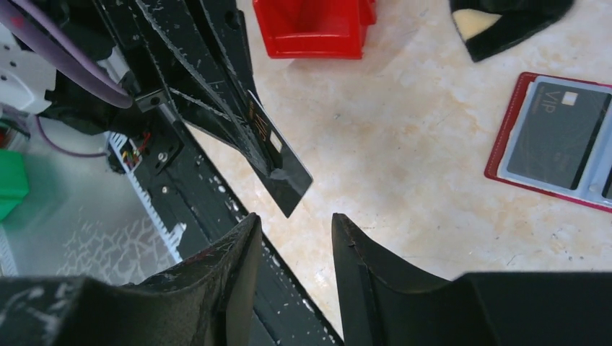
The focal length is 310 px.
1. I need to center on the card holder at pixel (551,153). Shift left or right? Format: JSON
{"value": "right"}
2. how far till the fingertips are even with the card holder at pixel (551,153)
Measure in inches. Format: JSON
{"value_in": 4.2}
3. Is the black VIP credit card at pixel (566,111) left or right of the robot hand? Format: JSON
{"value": "right"}
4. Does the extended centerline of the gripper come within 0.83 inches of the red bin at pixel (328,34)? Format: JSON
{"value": false}
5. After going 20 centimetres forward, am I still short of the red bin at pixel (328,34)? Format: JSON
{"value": true}
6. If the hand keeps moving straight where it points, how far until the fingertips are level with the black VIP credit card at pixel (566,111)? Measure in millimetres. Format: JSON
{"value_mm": 133}
